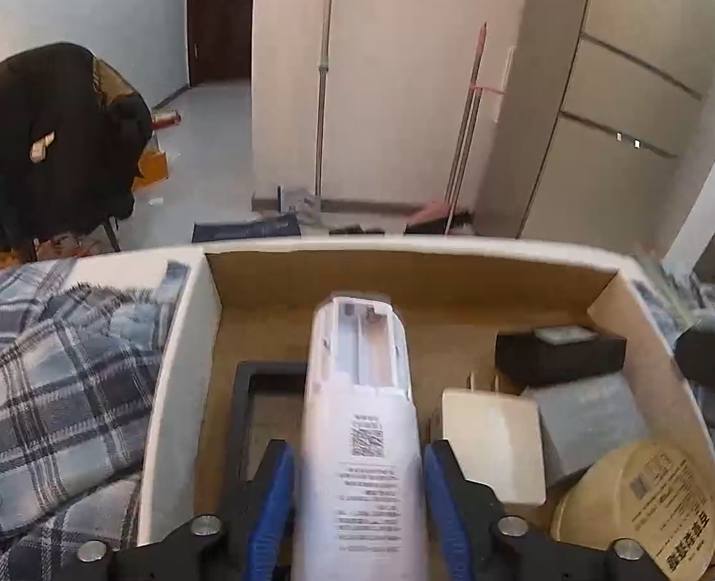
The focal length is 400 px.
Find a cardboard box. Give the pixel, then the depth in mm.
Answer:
[177, 376], 133 mm

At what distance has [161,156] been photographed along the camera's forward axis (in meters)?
1.806

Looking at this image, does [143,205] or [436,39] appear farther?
[143,205]

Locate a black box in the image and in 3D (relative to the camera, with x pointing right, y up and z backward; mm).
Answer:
(561, 350), at (95, -25, -167)

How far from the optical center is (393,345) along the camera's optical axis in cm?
15.6

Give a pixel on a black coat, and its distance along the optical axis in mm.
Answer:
[79, 169], 940 mm

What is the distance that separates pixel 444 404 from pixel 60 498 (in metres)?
0.171

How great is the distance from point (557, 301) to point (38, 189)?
1.333 m

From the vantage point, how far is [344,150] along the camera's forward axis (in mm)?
1484

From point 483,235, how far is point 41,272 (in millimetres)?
1518

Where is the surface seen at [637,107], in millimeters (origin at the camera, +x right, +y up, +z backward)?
(807, 577, -864)

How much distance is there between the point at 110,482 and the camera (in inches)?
5.03

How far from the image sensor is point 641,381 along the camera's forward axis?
177mm

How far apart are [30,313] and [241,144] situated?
2.308 meters

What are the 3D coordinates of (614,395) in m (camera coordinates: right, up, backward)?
(0.129, -0.048, -0.163)

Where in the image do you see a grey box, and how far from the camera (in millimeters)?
(594,429), 148 millimeters

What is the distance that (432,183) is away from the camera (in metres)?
1.575

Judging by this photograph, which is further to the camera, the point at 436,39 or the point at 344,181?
the point at 344,181

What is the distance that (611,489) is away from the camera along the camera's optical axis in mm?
106

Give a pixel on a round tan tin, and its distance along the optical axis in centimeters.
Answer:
(644, 505), 9.8 centimeters

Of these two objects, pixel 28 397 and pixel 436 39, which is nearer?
pixel 28 397

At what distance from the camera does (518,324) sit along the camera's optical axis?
0.209 meters

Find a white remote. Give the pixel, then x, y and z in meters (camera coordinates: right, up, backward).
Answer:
(360, 479), at (0.001, -0.055, -0.107)
